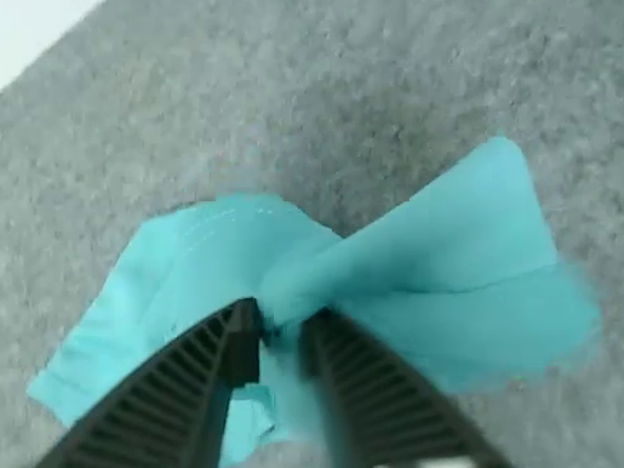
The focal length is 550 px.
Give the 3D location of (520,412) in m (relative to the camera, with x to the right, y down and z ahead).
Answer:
(0.107, 0.092, 0.290)

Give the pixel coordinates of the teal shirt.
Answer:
(440, 270)

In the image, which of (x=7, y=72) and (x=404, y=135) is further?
(x=7, y=72)

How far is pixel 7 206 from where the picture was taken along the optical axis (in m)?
0.38

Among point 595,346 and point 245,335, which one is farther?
point 595,346

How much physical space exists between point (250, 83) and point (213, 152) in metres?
0.05

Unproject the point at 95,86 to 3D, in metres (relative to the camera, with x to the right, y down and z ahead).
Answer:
(-0.156, -0.106, 0.388)

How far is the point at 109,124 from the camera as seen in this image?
1.240ft

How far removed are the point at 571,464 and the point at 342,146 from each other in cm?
21.1

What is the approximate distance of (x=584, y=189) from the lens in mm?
309

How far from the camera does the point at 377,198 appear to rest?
0.33 meters

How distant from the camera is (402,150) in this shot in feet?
1.10

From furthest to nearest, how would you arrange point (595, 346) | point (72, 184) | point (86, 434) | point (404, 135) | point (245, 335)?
point (72, 184) → point (404, 135) → point (595, 346) → point (245, 335) → point (86, 434)

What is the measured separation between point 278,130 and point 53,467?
293mm

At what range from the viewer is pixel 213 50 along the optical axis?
14.83 inches

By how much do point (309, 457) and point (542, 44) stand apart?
27.6 centimetres

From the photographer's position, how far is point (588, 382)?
28.7cm

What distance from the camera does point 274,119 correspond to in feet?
1.17
